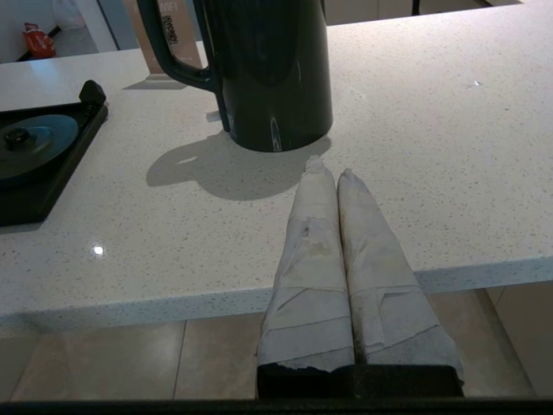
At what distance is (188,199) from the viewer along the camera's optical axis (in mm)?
411

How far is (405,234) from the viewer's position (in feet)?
1.098

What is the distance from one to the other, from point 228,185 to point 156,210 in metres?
0.081

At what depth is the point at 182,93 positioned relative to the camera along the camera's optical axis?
59.5 centimetres

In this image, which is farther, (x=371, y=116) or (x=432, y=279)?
(x=371, y=116)

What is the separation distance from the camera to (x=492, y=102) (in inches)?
18.23

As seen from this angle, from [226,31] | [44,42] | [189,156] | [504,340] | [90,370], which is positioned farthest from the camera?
[44,42]

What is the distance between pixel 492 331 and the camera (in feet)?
3.498

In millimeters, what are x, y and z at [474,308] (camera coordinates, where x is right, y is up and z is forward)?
(635, -324, 1125)

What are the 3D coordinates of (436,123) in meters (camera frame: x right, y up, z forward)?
(0.201, 0.106, 0.447)

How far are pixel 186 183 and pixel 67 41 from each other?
3418 millimetres

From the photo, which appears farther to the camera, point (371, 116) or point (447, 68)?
point (447, 68)

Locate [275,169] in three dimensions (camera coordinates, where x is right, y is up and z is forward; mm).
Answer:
(0, 43, 427)

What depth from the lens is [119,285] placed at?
13.46 inches

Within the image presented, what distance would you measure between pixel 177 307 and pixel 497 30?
67.7 cm

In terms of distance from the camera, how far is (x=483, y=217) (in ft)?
1.100

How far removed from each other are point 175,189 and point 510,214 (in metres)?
0.349

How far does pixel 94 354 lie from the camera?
121.1 cm

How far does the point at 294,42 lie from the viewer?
374mm

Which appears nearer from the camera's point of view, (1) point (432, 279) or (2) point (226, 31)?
(1) point (432, 279)

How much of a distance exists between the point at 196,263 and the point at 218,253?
22 millimetres

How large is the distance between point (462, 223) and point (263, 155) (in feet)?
0.774

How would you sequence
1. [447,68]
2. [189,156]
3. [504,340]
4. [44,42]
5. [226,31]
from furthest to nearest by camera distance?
[44,42] > [504,340] > [447,68] > [189,156] > [226,31]
